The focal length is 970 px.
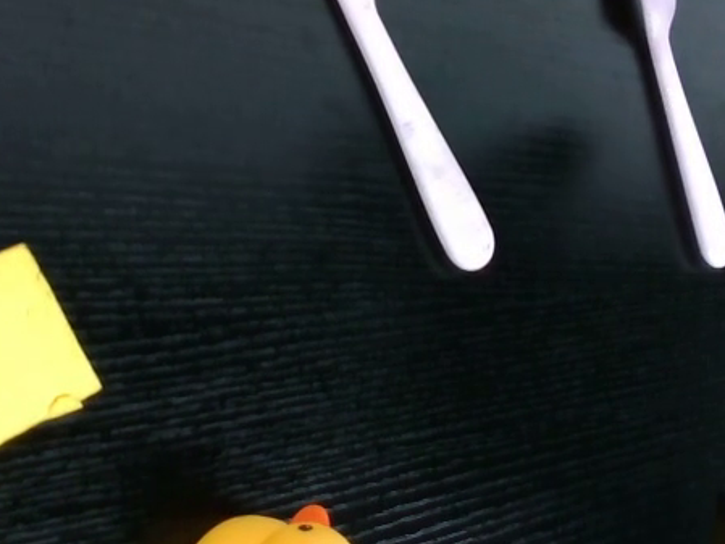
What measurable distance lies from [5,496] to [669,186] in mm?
324

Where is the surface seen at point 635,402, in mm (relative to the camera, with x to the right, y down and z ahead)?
(114, 55, 402)

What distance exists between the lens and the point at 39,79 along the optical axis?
28.3 centimetres

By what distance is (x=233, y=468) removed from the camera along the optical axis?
28.8 cm

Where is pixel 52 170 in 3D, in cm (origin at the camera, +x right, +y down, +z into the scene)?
(-8.6, -2.8, 27.8)

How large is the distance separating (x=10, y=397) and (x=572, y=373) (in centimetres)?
23.6

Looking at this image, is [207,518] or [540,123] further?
[540,123]

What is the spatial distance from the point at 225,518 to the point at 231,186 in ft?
0.338

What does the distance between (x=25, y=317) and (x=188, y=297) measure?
0.081m

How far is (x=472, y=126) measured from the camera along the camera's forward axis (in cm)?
38.4

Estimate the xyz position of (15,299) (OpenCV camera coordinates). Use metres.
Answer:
(-0.074, 0.006, 0.215)

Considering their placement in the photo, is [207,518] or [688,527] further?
[688,527]

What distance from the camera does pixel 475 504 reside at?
338mm

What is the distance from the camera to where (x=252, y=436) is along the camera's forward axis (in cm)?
29.4

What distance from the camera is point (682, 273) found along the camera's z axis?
0.443 m

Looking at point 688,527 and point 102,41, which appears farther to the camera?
point 688,527

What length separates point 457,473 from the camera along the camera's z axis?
337 millimetres

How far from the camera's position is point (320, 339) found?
317mm

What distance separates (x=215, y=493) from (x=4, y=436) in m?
0.089

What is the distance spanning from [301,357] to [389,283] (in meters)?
0.047

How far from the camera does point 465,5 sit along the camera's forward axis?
0.398 meters
